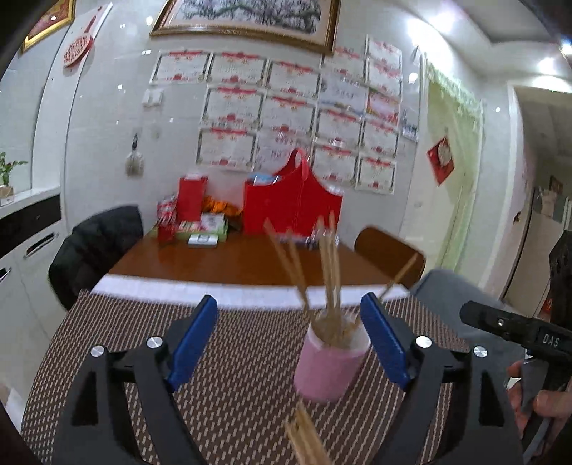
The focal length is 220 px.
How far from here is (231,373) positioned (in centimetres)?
27.2

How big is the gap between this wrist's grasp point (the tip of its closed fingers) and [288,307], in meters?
0.344

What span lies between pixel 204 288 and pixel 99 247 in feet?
1.238

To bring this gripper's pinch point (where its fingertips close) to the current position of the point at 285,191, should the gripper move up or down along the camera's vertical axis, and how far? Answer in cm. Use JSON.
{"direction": "up", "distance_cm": 22.1}

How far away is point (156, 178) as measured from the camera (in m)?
0.878

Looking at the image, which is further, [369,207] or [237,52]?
[369,207]

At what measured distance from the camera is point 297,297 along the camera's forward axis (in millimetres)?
498

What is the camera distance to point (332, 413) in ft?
0.740

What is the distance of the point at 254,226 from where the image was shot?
89.2 cm

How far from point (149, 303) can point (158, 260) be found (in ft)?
0.687

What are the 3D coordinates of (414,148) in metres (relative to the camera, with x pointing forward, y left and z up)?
(1.163, -0.816, 0.586)

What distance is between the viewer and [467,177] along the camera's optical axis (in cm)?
144.7

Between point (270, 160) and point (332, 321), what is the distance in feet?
2.886

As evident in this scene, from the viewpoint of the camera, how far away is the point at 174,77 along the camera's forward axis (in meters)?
0.726

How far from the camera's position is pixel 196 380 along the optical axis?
0.244 metres

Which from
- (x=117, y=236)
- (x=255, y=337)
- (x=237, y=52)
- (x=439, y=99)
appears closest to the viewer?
(x=255, y=337)

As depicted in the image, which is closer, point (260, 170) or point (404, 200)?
point (260, 170)

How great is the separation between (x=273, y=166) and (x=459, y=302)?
0.944 metres

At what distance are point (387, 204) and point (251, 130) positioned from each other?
891 mm

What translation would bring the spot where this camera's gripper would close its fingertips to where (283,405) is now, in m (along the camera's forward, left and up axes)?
(0.103, 0.006, -0.189)

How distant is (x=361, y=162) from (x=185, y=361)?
1.226 metres

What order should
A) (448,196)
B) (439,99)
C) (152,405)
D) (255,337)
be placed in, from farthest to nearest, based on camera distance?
(448,196), (439,99), (255,337), (152,405)

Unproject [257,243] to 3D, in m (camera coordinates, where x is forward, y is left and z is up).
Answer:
(0.800, 0.111, -0.014)

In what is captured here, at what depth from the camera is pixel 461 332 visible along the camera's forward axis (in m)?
0.428

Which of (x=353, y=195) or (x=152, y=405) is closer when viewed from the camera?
(x=152, y=405)

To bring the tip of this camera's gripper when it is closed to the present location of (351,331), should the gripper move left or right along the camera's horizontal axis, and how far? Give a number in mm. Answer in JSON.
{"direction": "right", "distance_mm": 82}

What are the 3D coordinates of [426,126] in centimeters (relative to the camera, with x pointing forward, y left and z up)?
(113.1, -94.1, 76.2)
